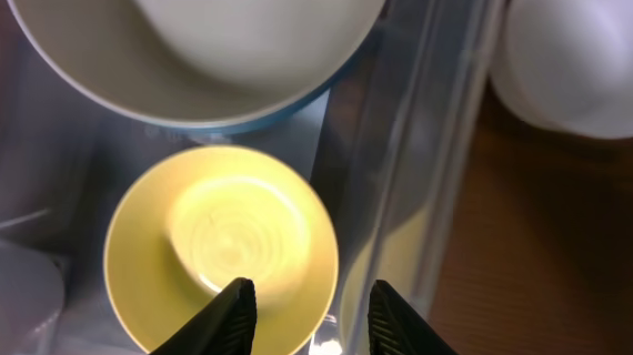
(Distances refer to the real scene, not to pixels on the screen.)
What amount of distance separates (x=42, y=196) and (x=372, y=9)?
0.243 meters

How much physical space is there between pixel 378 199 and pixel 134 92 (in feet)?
0.532

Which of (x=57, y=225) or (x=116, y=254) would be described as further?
(x=57, y=225)

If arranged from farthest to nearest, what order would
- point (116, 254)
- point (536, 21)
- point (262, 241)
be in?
point (536, 21), point (262, 241), point (116, 254)

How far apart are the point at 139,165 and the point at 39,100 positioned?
0.270 ft

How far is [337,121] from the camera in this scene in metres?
0.247

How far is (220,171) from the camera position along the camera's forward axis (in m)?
0.221

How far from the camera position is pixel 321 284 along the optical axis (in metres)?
0.214

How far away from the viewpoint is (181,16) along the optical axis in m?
0.217

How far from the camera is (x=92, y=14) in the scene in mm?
180

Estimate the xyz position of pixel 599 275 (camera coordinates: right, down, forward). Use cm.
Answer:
(19.9, 6.9, 25.7)

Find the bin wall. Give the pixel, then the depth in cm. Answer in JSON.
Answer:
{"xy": [422, 145], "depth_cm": 25.3}

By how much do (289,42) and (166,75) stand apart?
0.245ft

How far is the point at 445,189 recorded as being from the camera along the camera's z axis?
25.3cm

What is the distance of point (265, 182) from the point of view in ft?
0.752

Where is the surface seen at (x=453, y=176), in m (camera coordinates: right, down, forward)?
(0.095, 0.000, 0.253)

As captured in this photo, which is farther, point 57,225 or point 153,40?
point 57,225

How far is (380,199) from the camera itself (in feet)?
0.820
